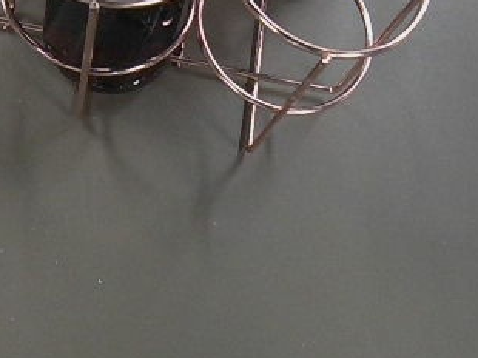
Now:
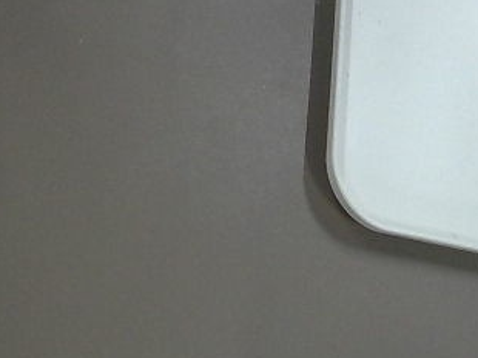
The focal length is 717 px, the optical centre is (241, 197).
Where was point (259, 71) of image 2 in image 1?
out of view
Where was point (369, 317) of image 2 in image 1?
out of view
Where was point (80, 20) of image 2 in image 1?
[440, 226]
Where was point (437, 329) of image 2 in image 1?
out of view
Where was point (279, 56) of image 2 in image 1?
out of view
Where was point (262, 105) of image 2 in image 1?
out of view
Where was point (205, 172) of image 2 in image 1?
out of view
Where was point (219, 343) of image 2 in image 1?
out of view
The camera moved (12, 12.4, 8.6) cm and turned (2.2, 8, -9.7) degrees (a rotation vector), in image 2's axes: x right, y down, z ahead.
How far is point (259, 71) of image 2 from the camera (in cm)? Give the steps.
Match in image 1: out of view, so can't triangulate
Depth by eye ≈ 35.5 cm
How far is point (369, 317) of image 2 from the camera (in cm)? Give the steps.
Match in image 1: out of view, so can't triangulate
Depth by eye ≈ 35.0 cm
